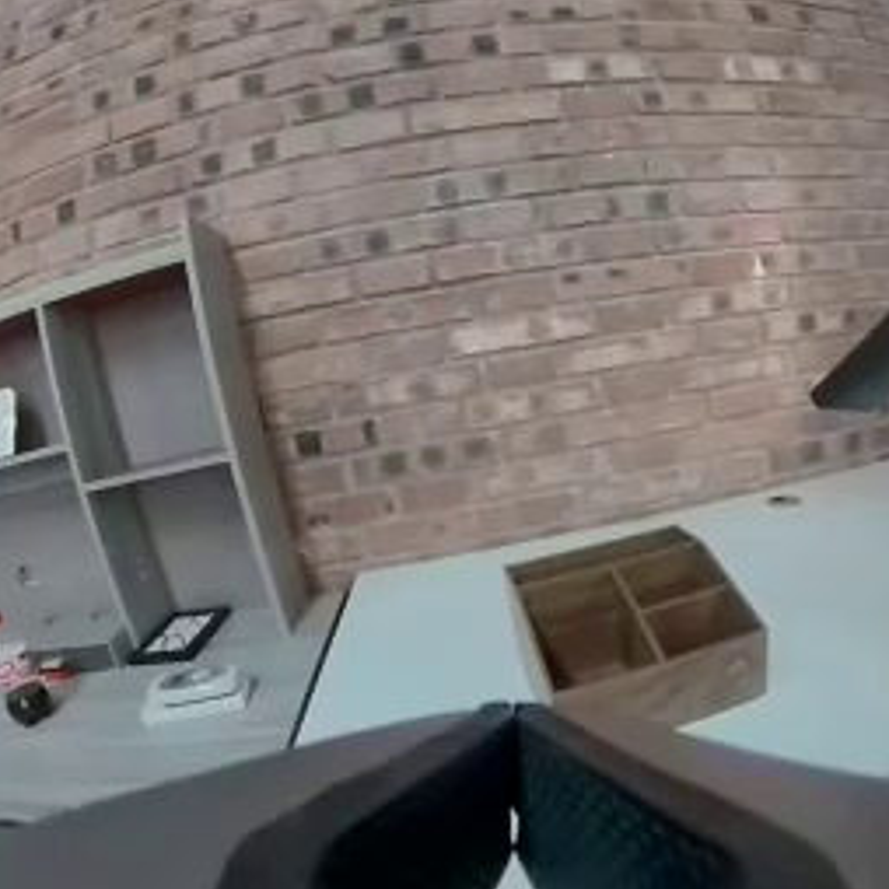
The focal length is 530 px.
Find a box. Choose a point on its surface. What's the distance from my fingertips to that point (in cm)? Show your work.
Where the fingertips would meet: at (540, 688), depth: about 11.0 cm
Box: at (635, 624), depth: about 44.4 cm
Ahead = object depth - fingertip depth = 44.4 - 11.0 = 33.4 cm
Right of the fingertips: about 10.7 cm
Down from the fingertips: about 10.4 cm
Straight-line distance = sqrt(ahead^2 + right^2 + down^2) = sqrt(33.4^2 + 10.7^2 + 10.4^2) = 36.6 cm
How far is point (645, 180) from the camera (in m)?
0.789
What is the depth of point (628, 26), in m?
0.736
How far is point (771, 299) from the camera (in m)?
0.849
